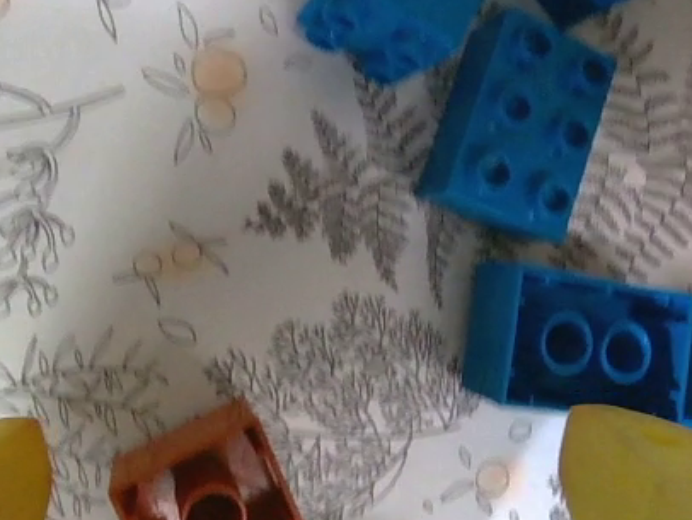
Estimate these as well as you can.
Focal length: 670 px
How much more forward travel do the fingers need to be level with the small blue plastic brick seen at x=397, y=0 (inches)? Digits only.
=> 2.8
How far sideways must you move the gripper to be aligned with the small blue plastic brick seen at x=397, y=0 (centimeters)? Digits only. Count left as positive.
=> -2.0
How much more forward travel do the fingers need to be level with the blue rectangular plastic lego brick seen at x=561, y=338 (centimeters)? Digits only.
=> 5.6
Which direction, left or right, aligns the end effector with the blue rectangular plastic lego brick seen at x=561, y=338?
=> right
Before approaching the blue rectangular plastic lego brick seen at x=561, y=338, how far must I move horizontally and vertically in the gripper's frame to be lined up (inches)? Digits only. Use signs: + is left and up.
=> (-2.4, -0.9)
